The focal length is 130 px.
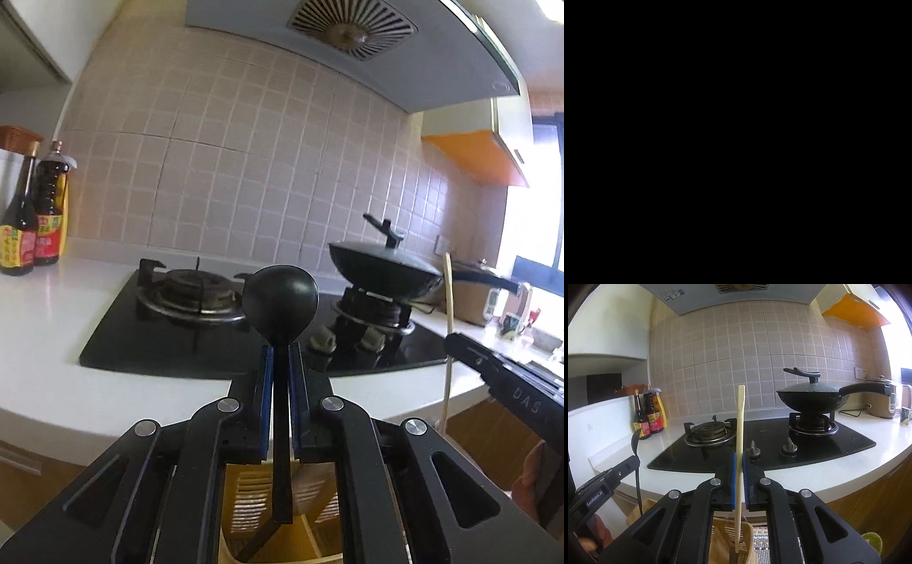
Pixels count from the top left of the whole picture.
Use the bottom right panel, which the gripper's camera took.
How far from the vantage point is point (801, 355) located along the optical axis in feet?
2.146

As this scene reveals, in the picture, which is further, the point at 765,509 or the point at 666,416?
the point at 666,416

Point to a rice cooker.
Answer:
(882, 400)

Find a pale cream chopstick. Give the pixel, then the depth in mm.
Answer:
(740,422), 143 mm

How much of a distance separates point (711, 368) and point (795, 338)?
54.0 cm

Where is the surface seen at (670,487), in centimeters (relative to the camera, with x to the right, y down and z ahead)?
(-15.4, 14.0, 24.2)

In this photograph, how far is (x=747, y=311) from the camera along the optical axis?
0.595 meters

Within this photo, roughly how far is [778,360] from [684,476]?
72.6 cm

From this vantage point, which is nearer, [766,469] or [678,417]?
[766,469]

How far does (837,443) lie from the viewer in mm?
327

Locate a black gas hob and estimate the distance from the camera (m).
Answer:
(761, 443), 0.408 m

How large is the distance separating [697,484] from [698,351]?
2.399 ft

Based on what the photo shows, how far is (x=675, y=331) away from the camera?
0.645m

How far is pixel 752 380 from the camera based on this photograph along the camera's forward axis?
2.362 feet

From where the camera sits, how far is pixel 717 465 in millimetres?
318

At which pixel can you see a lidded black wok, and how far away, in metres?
(811,398), 0.358 metres

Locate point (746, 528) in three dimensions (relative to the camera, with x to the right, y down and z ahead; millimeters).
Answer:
(8, 127, 125)

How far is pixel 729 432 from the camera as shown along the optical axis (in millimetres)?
505

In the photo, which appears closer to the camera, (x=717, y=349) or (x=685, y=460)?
(x=685, y=460)

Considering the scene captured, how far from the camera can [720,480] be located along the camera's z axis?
87 mm

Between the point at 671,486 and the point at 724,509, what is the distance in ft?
0.785
